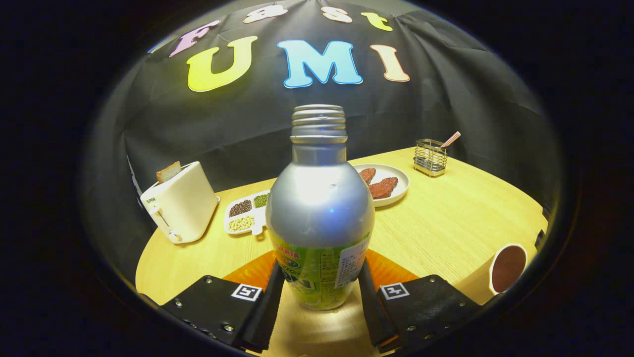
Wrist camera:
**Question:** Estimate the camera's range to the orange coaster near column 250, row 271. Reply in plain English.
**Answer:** From the lens, the orange coaster near column 250, row 271 is about 0.094 metres away.

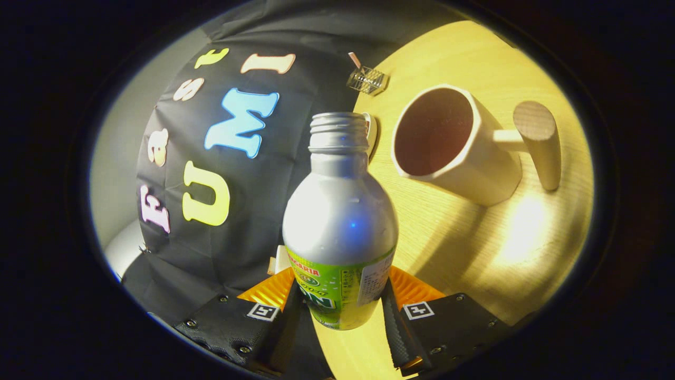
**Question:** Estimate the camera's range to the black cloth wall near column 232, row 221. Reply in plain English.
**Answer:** From the lens, the black cloth wall near column 232, row 221 is about 0.691 metres away.

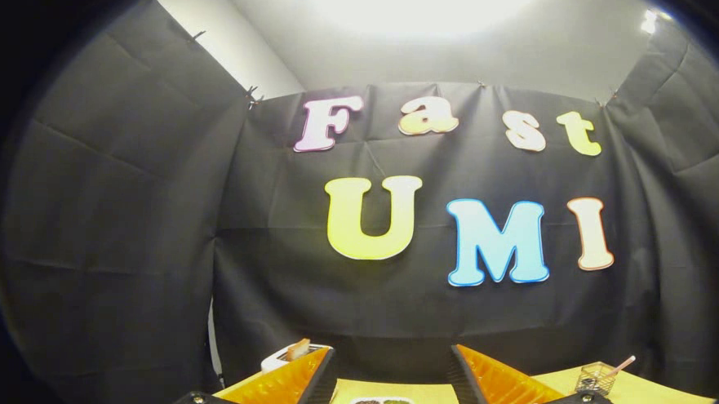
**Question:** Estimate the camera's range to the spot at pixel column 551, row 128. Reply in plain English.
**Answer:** From the lens, the spot at pixel column 551, row 128 is about 0.927 metres away.

